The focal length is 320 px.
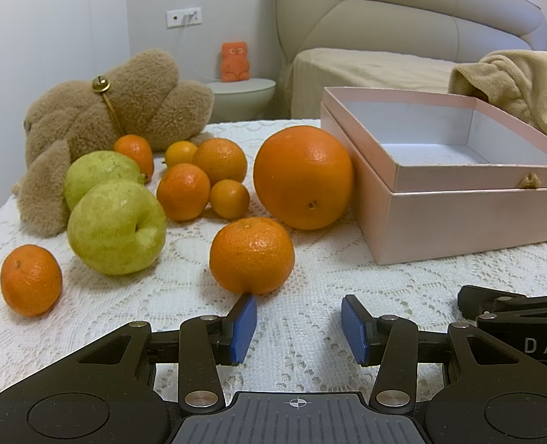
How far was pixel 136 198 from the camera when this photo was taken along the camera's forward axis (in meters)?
0.176

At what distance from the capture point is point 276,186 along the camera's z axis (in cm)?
19.9

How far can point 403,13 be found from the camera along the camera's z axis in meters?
1.228

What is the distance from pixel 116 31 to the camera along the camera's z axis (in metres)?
1.143

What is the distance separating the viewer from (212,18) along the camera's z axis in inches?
52.56

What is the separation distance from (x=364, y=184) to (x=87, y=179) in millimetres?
199

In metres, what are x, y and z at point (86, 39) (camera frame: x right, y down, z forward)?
(-0.670, -0.641, 0.869)

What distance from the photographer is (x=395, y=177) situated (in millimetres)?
162

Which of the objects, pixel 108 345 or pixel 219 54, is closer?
pixel 108 345

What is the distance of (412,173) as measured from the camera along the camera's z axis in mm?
160

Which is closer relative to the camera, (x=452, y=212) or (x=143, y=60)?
(x=452, y=212)

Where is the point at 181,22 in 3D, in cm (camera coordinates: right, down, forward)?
(-46.3, -96.9, 132.2)

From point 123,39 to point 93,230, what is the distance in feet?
5.036

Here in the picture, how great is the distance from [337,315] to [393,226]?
2.34 inches

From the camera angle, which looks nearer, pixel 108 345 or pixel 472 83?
pixel 108 345

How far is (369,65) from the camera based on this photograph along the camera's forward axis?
81.9cm

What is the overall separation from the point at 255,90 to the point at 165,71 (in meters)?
1.075

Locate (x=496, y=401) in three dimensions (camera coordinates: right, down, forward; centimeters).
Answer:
(4.6, 3.8, 4.9)

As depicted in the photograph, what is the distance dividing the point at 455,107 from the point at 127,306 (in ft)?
1.284

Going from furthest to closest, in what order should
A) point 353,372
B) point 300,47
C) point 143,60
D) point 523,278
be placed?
point 300,47 > point 143,60 > point 523,278 > point 353,372

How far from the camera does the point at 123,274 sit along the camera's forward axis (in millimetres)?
193

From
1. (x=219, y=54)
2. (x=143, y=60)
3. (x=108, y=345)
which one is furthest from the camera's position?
(x=219, y=54)

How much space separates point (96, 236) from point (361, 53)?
1.306m
